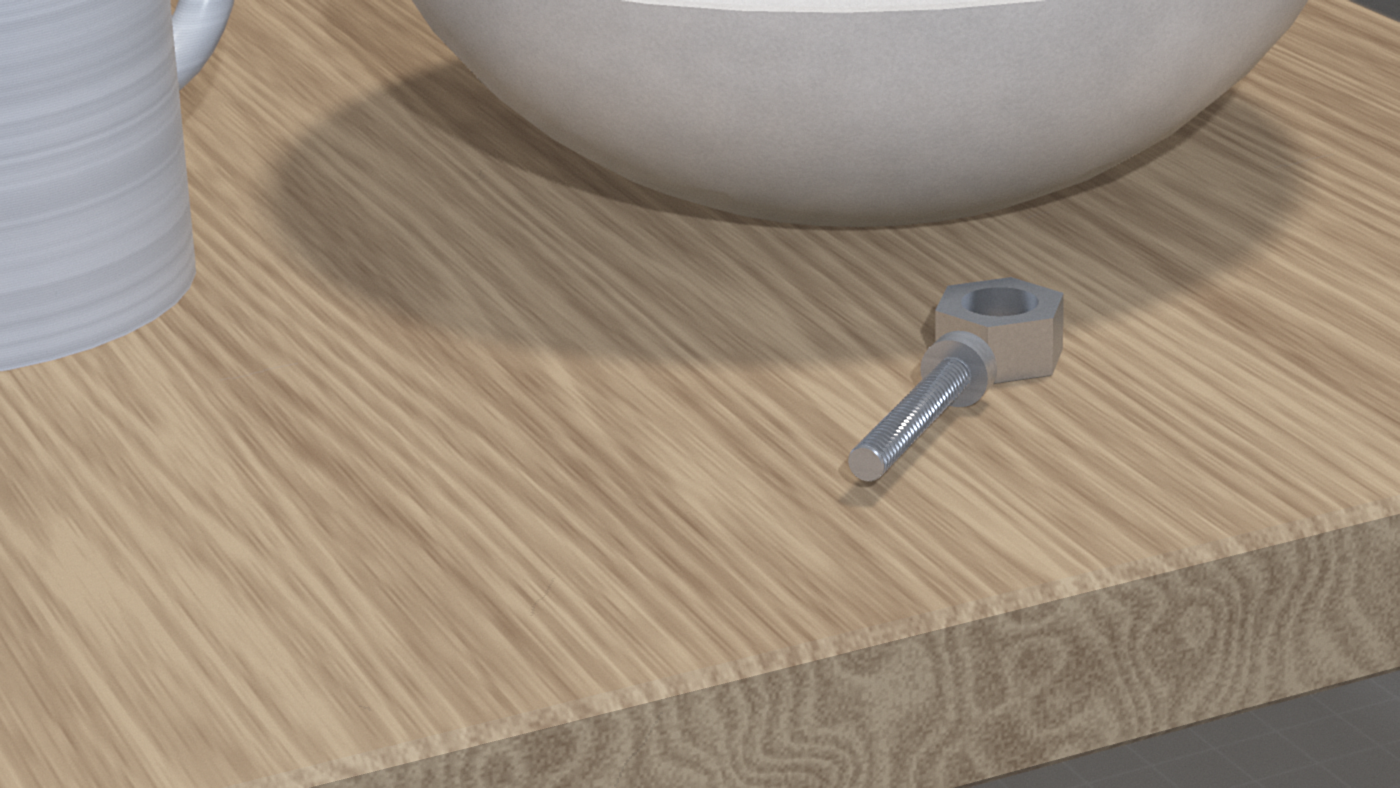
(1) depth of the bolt at (939, 388)
(Unit: cm) Digits only.
Solution: 53.4
(2) In this picture, how far from the camera is the nut at (1007, 323) (cm)? Digits only.
Solution: 55.1
(3) In terms of distance from the camera, does pixel (706, 261) exceed pixel (883, 0)?
Solution: no
(4) From where this photo was taken, how far away is pixel (947, 312) (cm)? Digits only.
Solution: 55.6
(5) What depth would a depth sensor at the camera report for pixel (882, 14) (cm)? Digits only.
Solution: 55.3
(6) Camera distance of pixel (1375, 394) (cm)? Digits only.
Solution: 54.6
